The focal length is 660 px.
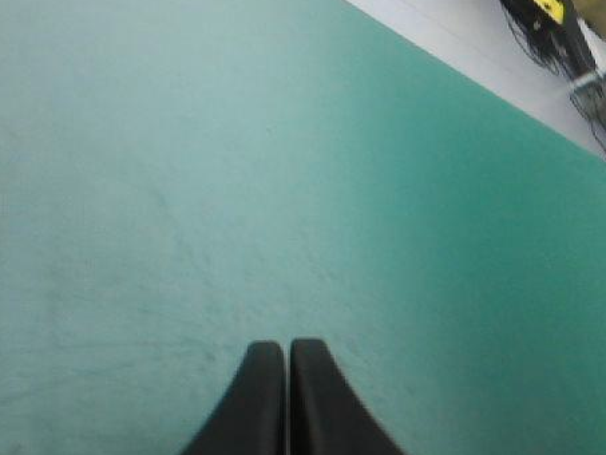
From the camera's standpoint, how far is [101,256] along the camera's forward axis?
0.931ft

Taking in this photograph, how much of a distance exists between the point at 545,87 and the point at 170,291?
133.59 inches

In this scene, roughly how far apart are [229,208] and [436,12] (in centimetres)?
260.0

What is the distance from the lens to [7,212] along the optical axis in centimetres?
26.1

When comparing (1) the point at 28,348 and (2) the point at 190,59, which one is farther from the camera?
(2) the point at 190,59

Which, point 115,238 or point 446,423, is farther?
point 446,423

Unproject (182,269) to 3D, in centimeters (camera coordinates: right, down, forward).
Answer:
(-5.7, 2.0, 31.3)

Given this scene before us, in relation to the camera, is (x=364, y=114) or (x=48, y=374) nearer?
(x=48, y=374)

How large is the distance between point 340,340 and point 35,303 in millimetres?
175

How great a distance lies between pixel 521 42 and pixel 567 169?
2.87 m

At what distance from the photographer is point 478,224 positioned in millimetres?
555

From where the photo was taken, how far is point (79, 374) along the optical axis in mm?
256

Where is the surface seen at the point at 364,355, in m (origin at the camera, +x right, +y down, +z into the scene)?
(0.035, 0.073, 0.383)

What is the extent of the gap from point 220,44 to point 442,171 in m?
0.23

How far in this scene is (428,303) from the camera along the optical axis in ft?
1.49

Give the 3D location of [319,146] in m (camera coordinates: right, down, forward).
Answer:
(0.011, -0.054, 0.435)

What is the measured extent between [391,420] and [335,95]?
8.98 inches

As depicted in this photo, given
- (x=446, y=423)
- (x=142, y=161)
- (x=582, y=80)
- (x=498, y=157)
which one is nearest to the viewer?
(x=142, y=161)

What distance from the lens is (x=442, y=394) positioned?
0.42 m

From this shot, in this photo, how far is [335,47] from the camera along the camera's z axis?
50.4 centimetres

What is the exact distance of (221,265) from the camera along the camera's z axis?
0.33 meters

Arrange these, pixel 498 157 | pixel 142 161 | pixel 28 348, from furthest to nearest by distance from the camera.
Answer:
pixel 498 157
pixel 142 161
pixel 28 348

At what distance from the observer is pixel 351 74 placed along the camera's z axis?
50.4cm
